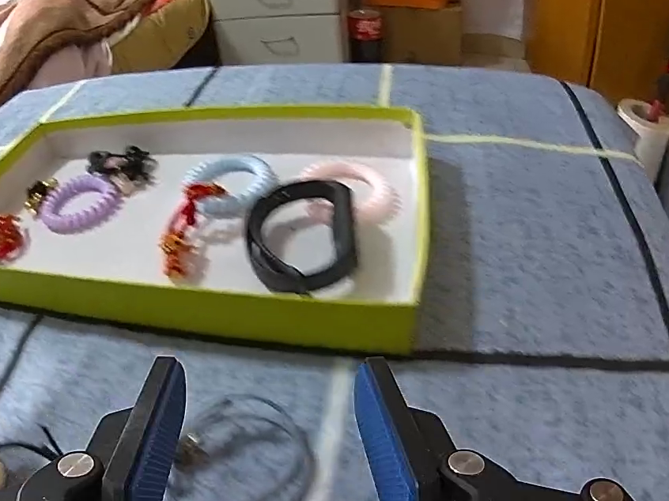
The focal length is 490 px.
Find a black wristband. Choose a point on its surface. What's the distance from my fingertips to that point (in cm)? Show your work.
Where the fingertips would meet: pixel (270, 384), depth ≈ 12.9 cm
Black wristband: pixel (271, 269), depth ≈ 21.5 cm
Ahead = object depth − fingertip depth = 21.5 − 12.9 = 8.6 cm
Right of the fingertips ≈ 0.1 cm
Down from the fingertips ≈ -2.8 cm
Total distance = √(ahead² + right² + down²) = √(8.6² + 0.1² + (-2.8)²) = 9.0 cm
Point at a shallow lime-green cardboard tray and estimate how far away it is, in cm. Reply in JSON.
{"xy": [377, 326], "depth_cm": 18.0}
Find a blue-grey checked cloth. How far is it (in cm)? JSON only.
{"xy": [566, 355], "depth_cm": 17.3}
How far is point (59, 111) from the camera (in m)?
0.431
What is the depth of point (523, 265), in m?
0.212
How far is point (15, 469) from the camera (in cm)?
17.1
